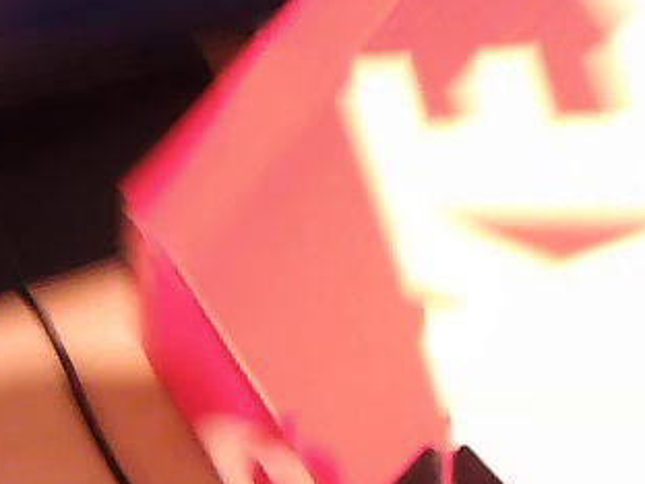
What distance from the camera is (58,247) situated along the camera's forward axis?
0.480m

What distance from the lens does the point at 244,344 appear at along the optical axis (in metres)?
0.343

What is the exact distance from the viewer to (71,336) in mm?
459

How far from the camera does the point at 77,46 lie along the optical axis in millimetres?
389

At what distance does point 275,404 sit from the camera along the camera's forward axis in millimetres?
335

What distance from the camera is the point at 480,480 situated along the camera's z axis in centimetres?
11.5

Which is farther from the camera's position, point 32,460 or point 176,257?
point 32,460

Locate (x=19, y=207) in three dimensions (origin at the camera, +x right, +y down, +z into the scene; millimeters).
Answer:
(-150, -17, 489)

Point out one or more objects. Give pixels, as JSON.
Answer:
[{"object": "lid", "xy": [608, 282]}]

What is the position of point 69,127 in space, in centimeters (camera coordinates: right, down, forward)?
(-13.4, -6.1, 52.3)

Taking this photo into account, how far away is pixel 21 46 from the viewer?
376 mm

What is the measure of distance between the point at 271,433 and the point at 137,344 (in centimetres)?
14.0

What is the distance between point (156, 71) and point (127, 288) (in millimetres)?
143

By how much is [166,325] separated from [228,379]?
2.21 inches

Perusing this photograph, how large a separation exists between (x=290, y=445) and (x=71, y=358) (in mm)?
161

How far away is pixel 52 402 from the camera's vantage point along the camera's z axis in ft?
1.442
